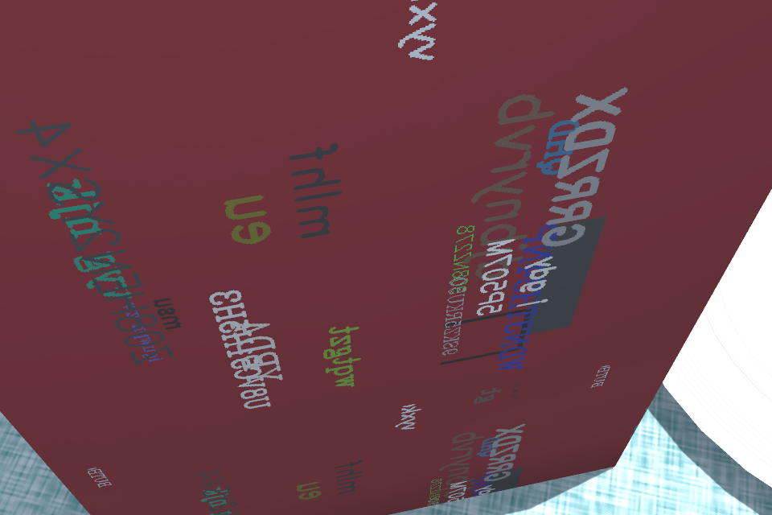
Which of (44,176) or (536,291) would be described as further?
(536,291)

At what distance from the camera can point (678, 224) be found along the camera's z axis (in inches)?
6.66

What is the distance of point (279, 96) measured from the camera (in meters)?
0.120

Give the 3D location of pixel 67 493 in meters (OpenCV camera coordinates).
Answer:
(-0.102, 0.075, 0.280)

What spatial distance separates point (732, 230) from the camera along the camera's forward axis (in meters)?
0.176

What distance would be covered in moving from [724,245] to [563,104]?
0.066 meters

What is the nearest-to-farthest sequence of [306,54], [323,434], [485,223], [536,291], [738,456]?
[306,54] < [485,223] < [536,291] < [323,434] < [738,456]

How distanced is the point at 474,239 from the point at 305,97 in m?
0.050

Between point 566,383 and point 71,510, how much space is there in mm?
162

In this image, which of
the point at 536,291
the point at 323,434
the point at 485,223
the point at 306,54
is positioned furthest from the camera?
the point at 323,434

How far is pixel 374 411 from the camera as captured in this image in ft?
0.688

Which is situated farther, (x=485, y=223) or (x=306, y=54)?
(x=485, y=223)

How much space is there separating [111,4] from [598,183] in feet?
0.285

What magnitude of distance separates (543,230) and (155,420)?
93 mm

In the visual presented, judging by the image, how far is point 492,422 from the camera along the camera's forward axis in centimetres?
23.1

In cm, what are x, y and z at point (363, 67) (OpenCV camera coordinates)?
(-0.3, -2.6, 11.9)

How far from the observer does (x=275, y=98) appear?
0.394 feet

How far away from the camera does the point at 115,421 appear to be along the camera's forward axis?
18.6 cm

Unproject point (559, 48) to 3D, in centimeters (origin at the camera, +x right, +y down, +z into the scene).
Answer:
(2.4, -2.9, 12.4)

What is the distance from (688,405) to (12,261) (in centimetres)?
21.4

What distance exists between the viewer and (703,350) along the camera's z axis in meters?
0.294

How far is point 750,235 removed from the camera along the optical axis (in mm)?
330
